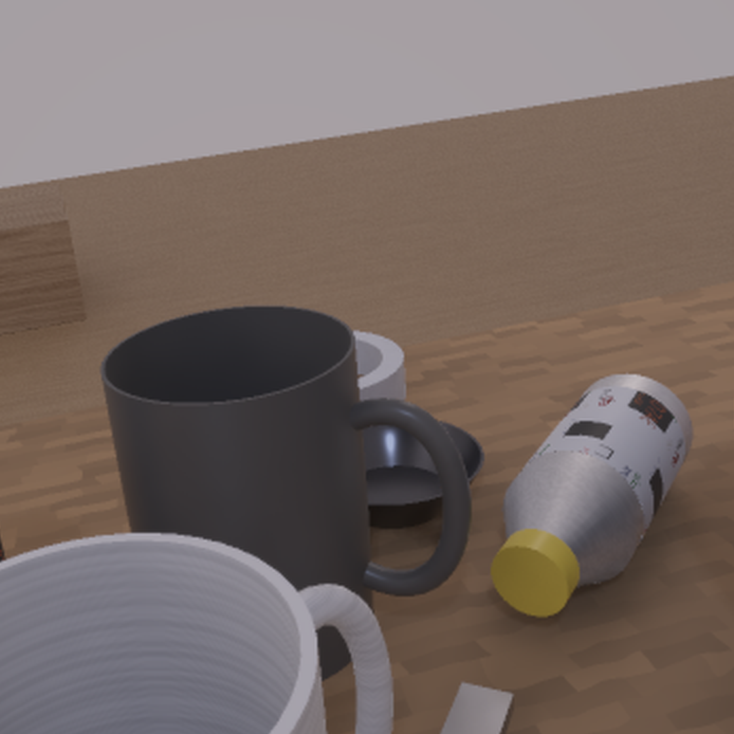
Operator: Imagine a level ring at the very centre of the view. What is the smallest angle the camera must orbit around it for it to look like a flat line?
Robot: Around 23 deg
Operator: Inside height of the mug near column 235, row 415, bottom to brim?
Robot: Around 0.119 m
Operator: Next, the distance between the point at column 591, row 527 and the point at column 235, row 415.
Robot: Around 0.152 m
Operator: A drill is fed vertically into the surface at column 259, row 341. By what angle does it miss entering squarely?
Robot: Around 90 deg
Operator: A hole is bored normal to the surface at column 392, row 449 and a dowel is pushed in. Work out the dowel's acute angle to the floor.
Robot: Around 39 deg
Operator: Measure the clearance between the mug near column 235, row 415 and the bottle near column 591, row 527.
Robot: Around 0.018 m
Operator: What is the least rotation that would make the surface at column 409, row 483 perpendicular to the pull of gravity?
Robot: Around 0 deg
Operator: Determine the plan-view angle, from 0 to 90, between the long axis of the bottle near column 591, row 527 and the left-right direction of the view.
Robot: Around 61 deg
